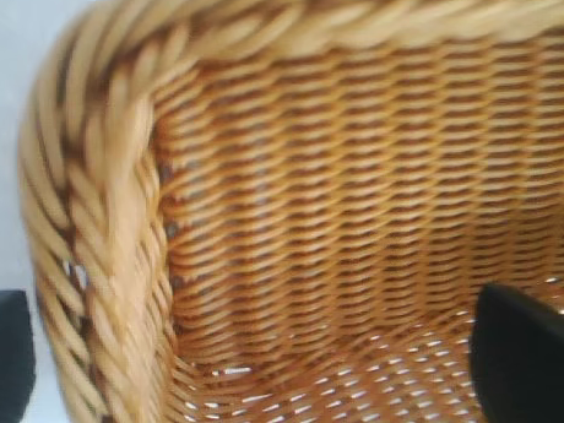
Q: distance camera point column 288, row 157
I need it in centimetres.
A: 22.3 centimetres
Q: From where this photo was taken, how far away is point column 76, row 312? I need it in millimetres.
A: 144 millimetres
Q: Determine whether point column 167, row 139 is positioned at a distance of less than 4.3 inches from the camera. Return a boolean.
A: False
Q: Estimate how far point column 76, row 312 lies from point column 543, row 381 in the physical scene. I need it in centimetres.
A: 9.8 centimetres
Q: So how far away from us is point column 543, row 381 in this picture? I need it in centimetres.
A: 10.1 centimetres
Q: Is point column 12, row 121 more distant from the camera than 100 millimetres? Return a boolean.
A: True
